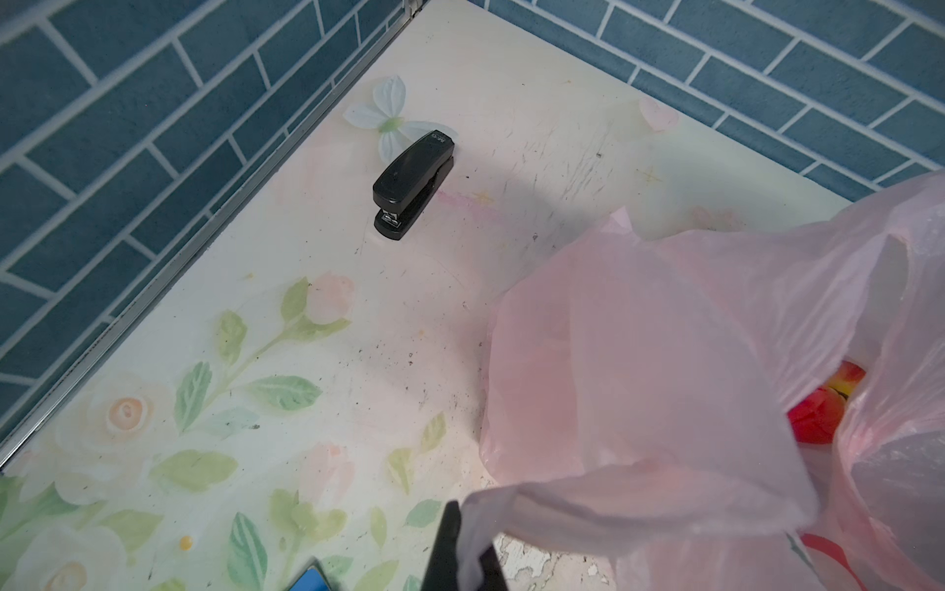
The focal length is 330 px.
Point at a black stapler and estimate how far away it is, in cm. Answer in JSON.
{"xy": [408, 183], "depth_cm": 28.2}
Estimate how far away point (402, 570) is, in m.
0.23
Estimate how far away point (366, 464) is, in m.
0.25
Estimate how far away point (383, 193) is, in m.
0.27
